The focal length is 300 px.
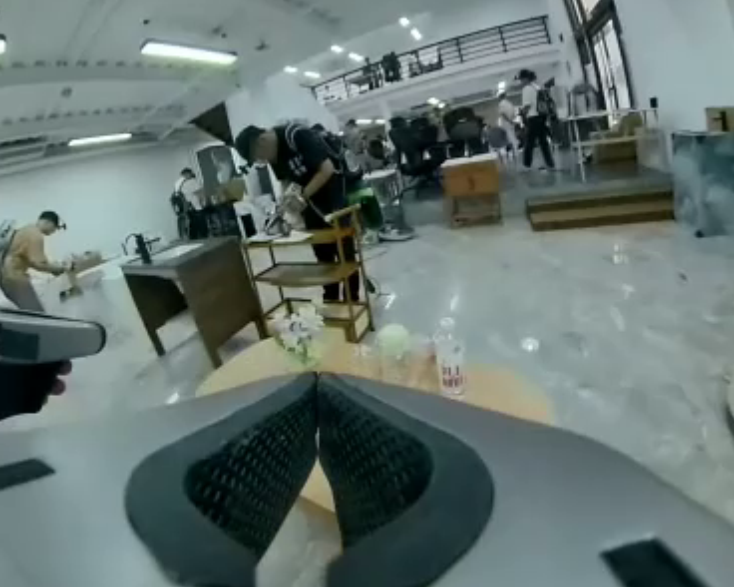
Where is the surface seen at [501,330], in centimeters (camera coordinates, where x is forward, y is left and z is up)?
(164.5, -73.7, -21.7)

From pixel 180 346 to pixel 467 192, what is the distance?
3.147 metres

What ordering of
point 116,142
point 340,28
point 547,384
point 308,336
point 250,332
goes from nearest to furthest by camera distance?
point 308,336
point 547,384
point 250,332
point 340,28
point 116,142

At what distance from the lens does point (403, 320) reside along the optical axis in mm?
1946

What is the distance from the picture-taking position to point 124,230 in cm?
417.3

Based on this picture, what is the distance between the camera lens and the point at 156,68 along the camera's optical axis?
2463mm

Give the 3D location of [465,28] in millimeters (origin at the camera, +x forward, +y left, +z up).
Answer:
(3901, -1896, 4404)

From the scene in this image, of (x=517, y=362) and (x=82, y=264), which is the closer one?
(x=517, y=362)

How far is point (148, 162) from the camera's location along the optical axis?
4.156 metres

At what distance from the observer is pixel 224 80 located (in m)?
3.438

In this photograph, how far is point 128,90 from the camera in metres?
2.718

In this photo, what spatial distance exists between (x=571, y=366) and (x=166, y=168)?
608.4cm

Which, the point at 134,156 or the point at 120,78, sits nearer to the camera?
the point at 120,78

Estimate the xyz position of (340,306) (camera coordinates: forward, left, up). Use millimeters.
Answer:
(1999, 175, -88)

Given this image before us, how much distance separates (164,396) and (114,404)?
1.235 feet

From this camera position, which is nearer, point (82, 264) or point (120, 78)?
point (120, 78)

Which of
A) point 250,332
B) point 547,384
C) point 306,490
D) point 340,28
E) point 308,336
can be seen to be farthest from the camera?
point 340,28

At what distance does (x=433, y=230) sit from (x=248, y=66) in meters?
3.509

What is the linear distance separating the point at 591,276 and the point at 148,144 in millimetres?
6361

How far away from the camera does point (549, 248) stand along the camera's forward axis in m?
2.405

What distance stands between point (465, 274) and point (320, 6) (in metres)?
3.180

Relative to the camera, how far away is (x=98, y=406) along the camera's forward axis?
4.871ft

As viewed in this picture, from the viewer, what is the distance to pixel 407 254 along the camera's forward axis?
9.772 feet
